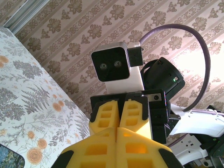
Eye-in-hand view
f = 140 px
Query: How far forward along the approach axis does the box at 9,159 sit relative to the gripper's fingertips?
Result: 2.7 inches
Query: How big is the sideways gap from the hand to the box at 9,159, and which way?
Result: Left 6.5 inches
